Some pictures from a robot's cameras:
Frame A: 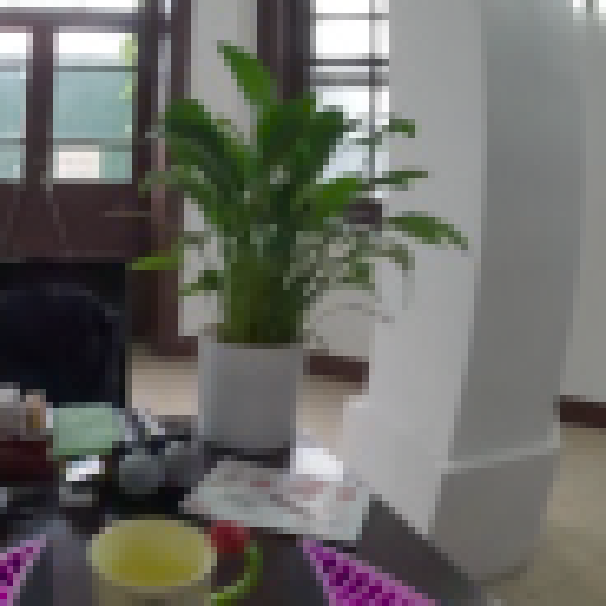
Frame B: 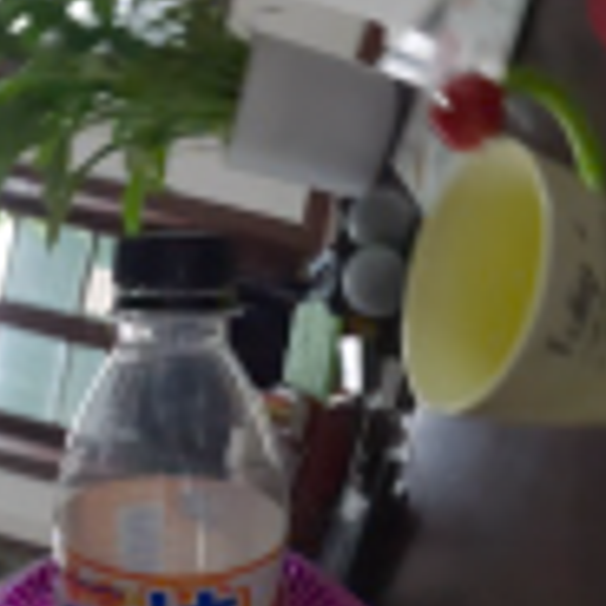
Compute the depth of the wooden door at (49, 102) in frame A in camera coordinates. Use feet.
11.2 feet
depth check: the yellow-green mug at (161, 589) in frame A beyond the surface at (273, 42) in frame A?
no
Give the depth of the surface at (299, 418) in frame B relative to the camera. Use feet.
1.7 feet
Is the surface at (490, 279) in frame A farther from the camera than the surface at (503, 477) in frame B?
yes
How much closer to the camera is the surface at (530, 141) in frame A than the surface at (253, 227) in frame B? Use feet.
6.9 feet
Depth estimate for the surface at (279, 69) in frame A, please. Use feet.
11.6 feet
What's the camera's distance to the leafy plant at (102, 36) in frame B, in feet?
1.8 feet
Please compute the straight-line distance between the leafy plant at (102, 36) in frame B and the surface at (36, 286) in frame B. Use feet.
10.9 feet
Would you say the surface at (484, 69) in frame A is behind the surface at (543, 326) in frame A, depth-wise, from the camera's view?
no
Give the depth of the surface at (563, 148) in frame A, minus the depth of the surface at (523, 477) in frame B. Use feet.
3.8 feet
